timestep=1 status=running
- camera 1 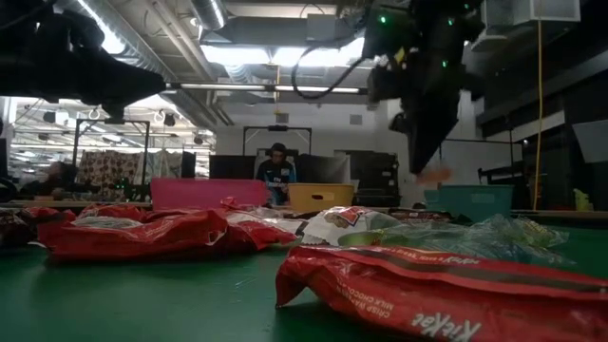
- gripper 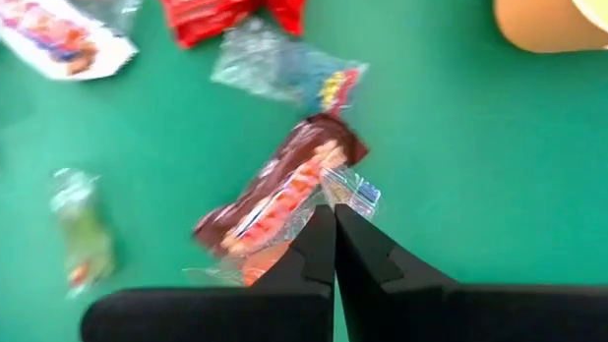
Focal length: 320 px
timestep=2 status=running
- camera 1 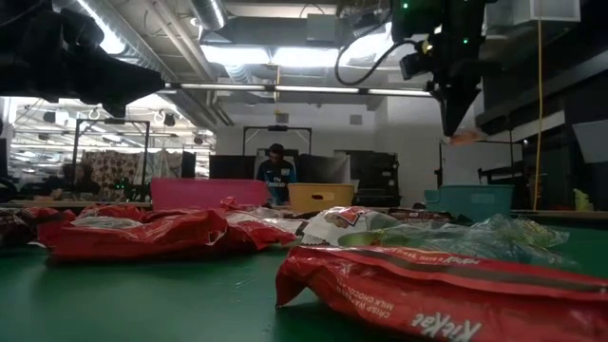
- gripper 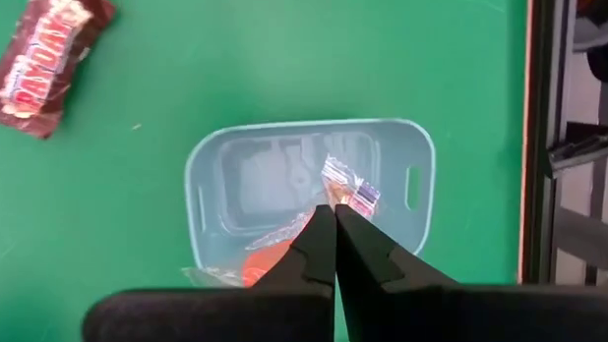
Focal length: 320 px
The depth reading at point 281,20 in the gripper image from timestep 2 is 8.7 in.
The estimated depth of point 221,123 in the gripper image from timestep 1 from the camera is 7.0 in.
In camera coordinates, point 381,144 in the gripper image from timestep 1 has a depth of 6.9 in.
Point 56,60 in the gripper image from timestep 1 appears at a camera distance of 6.2 in.
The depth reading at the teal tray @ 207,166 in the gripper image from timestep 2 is 8.0 in.
